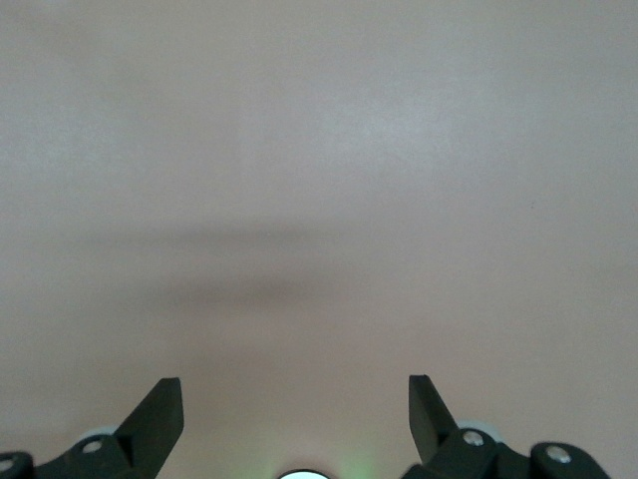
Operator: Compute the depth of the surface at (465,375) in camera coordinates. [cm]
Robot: The depth is 66.7 cm.
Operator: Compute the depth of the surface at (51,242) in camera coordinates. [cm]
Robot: The depth is 64.8 cm.
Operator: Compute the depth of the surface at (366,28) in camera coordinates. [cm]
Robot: The depth is 57.6 cm.
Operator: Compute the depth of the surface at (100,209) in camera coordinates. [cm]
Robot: The depth is 63.6 cm.
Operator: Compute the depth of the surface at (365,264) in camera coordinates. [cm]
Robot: The depth is 64.0 cm.
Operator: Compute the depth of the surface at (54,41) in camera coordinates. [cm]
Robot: The depth is 59.2 cm.
